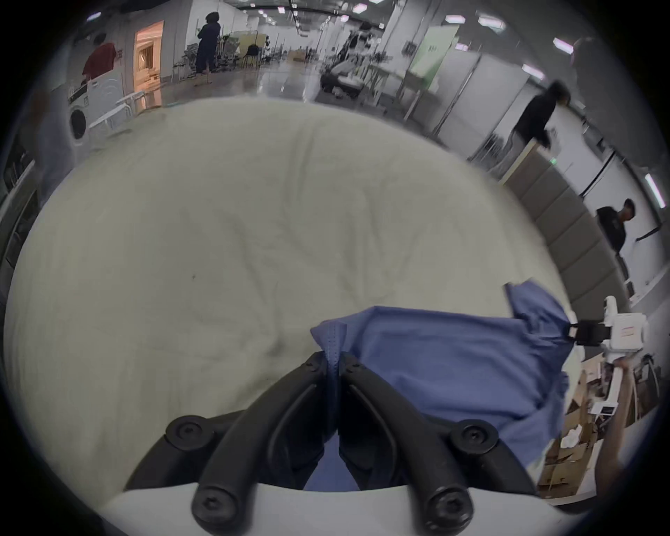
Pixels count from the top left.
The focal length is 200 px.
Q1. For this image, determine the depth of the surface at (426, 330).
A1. It's about 20.3 cm away.

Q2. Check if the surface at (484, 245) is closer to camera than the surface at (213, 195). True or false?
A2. false

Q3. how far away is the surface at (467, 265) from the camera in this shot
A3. Looks like 30.5 cm.

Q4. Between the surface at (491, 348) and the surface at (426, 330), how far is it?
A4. Roughly 13.2 cm.

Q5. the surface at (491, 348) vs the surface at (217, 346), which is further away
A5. Looks like the surface at (491, 348).

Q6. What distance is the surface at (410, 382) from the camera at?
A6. Roughly 16.8 cm.

